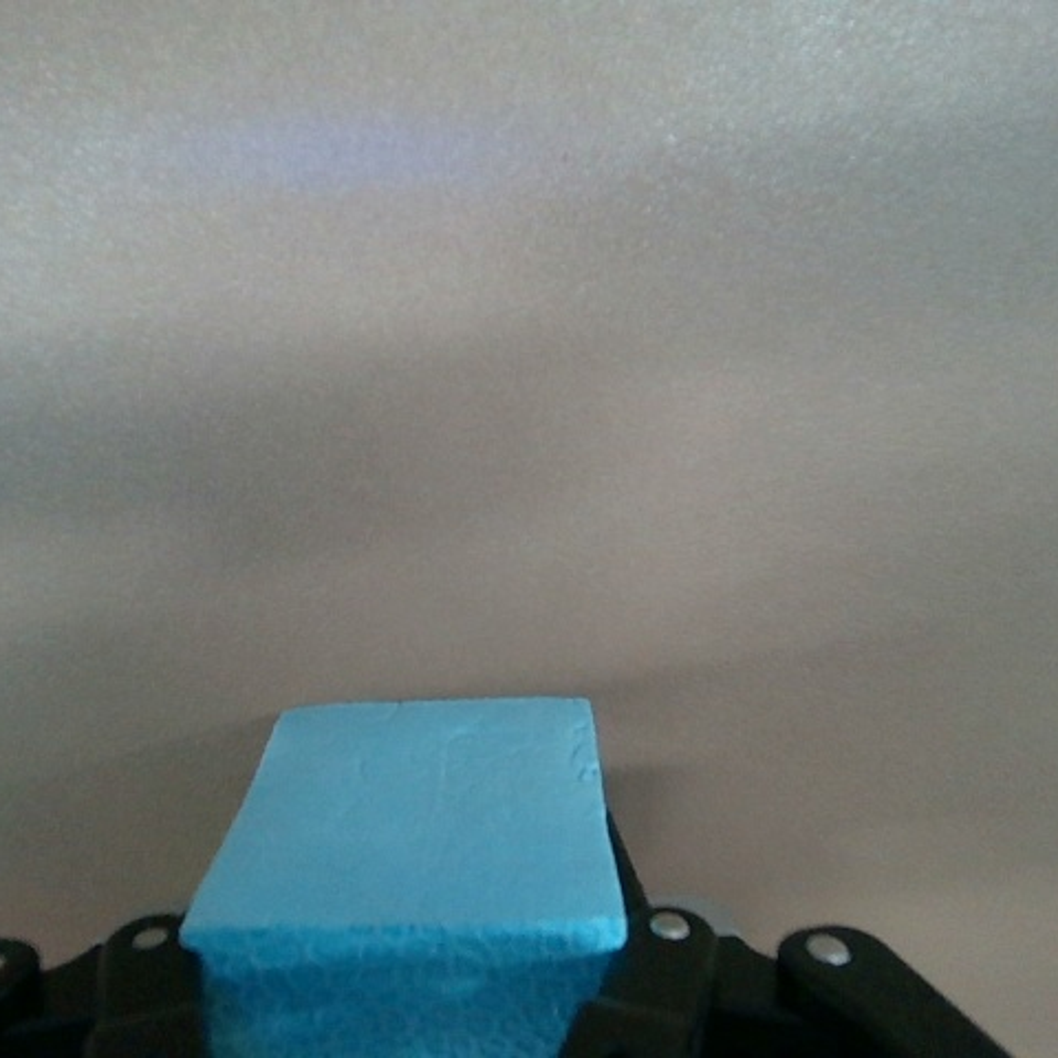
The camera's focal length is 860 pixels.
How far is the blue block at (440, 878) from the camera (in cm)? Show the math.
Physical size ≈ 5.6 cm
Endpoints: (206, 878), (616, 878)
Apparent size = 616 - 206 = 410 px
Depth = focal length × physical size / apparent size = 860 × 5.6 / 410 = 11.7 cm
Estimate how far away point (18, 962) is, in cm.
10.7
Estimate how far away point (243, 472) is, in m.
0.147
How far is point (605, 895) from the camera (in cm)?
11.1
